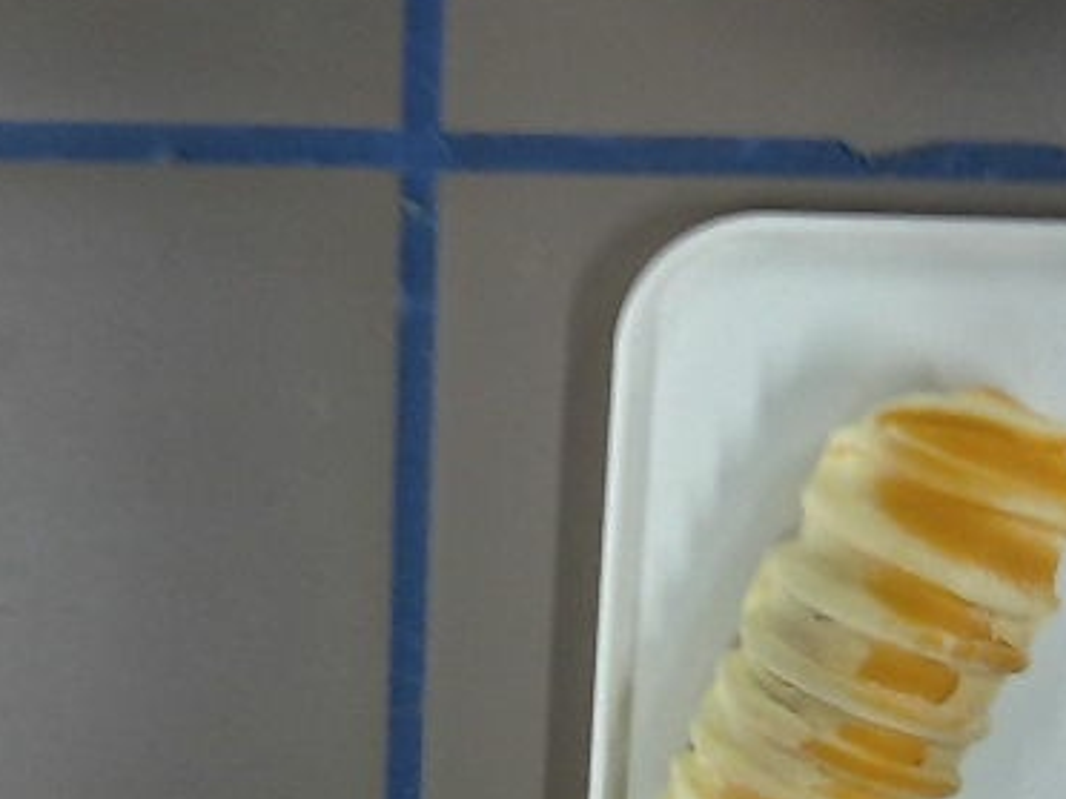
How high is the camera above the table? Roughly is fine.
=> The camera is at 13 in.
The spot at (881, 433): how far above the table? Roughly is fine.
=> Its height is 1 in.
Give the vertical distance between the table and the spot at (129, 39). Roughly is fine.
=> It's 0 in up.
